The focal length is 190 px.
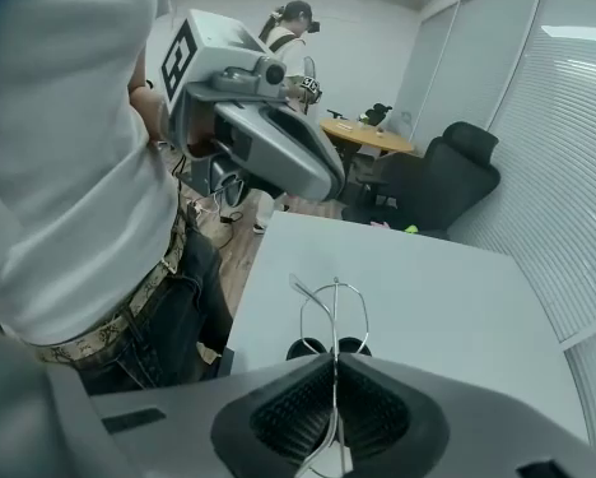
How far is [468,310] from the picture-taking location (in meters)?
0.339

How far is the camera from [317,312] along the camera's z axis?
34.5cm

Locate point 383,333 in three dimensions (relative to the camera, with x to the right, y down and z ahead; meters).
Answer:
(0.158, 0.180, 0.313)

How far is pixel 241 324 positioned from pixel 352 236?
1.140 ft

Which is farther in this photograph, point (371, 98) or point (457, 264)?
point (371, 98)

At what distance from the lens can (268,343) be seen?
30.1cm

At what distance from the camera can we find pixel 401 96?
1.905 meters

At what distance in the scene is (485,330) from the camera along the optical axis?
0.964 ft

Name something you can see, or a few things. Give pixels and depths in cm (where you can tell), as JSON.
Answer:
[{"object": "dark case", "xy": [302, 348], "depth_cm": 27.1}, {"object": "glasses", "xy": [331, 301]}]

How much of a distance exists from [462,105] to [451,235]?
918 millimetres

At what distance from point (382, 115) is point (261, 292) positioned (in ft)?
8.280

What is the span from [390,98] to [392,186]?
1.909 m

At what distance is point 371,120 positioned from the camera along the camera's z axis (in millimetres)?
2035

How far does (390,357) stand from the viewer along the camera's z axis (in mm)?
278

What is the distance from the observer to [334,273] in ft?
1.358

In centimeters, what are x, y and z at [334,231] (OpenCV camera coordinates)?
(9.8, -2.1, 51.8)

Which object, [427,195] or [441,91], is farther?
[441,91]

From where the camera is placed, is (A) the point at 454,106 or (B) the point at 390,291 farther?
(A) the point at 454,106
